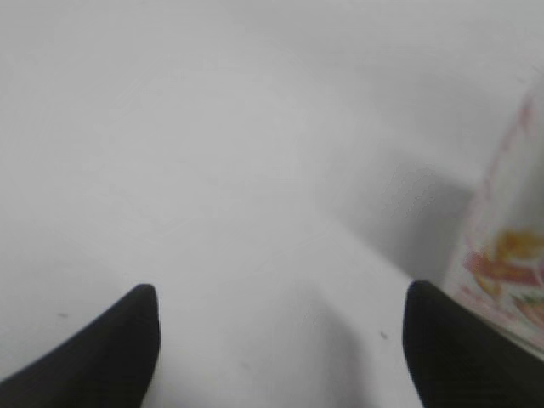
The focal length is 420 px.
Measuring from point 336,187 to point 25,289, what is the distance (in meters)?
0.142

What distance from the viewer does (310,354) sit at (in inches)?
6.08

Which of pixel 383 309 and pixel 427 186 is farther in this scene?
pixel 427 186

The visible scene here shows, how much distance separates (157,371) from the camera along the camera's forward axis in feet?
0.500

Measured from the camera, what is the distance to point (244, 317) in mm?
163

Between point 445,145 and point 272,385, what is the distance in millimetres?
144

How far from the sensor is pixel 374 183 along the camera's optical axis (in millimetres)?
204

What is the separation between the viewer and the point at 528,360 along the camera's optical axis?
0.260ft

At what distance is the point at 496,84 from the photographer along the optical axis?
0.243 meters

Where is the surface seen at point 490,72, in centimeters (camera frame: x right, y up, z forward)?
(12.9, 7.0, 25.0)

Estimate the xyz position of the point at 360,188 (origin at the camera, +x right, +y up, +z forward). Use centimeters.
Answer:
(4.3, 0.1, 20.2)

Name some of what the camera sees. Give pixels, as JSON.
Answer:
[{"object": "yili changqing bottle", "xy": [510, 264]}]

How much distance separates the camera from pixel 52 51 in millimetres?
274

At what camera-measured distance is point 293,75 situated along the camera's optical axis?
9.99 inches

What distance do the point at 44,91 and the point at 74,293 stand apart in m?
0.138

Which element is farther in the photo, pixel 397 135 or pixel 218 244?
pixel 397 135

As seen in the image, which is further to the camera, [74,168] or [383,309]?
[74,168]

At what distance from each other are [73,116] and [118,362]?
7.11 inches
